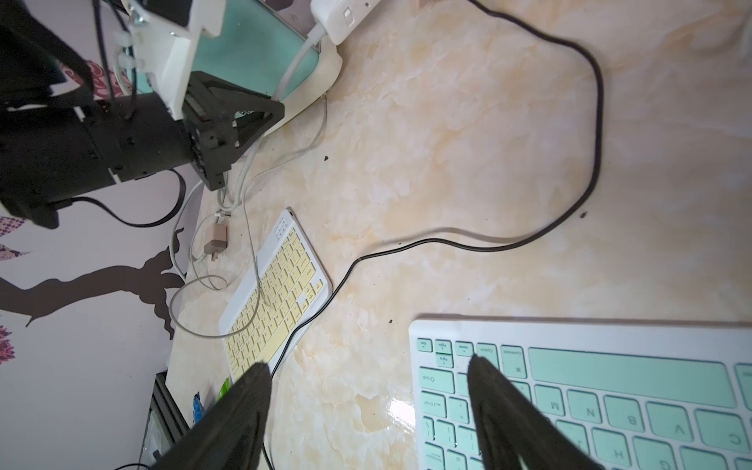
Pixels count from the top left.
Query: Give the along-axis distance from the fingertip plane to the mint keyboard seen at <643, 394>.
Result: ~0.030 meters
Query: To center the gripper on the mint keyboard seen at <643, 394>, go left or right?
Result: Right
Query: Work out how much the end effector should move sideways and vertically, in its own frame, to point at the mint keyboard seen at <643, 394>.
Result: Right 0.152 meters, then down 0.054 meters
